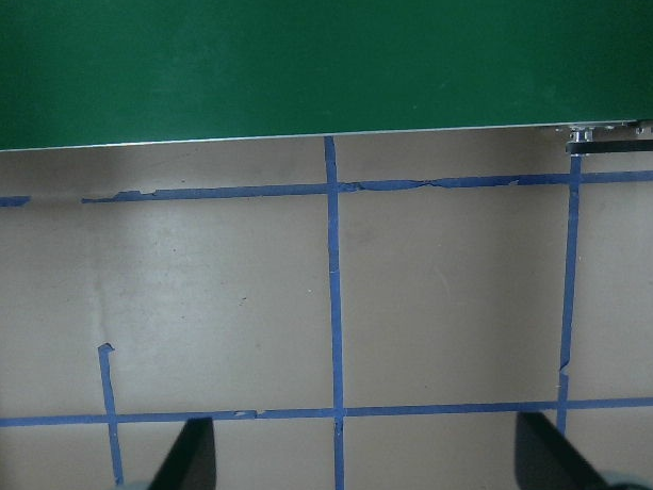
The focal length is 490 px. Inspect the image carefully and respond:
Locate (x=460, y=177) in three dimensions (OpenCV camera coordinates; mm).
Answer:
(132, -66, 484)

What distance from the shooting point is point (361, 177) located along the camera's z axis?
19.09 inches

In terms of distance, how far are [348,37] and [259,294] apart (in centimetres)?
25.9

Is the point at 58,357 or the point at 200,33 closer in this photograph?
the point at 200,33

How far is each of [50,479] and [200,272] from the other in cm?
29.8

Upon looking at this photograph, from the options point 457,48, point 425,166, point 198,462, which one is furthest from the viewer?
point 425,166

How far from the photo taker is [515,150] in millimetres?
479

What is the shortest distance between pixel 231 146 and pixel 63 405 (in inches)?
13.14

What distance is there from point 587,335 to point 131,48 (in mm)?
510

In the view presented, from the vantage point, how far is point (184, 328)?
0.514m

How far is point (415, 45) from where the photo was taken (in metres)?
0.395

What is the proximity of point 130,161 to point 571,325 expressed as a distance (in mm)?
477

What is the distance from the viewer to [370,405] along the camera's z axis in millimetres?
527

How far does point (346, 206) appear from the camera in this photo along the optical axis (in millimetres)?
490

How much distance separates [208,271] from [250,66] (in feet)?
0.686

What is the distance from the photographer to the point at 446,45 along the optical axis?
394 millimetres

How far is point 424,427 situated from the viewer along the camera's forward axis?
53.1 cm

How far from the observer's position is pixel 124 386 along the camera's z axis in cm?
52.6

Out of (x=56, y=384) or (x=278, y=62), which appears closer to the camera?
(x=278, y=62)

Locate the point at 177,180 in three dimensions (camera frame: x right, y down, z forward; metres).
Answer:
(-0.147, -0.064, 0.487)

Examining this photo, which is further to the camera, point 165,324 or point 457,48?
point 165,324

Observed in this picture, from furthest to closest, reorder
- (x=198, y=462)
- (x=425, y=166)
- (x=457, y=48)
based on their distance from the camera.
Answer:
(x=425, y=166)
(x=457, y=48)
(x=198, y=462)

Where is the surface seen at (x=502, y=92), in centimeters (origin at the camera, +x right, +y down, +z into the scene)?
(14.2, -12.4, 39.9)
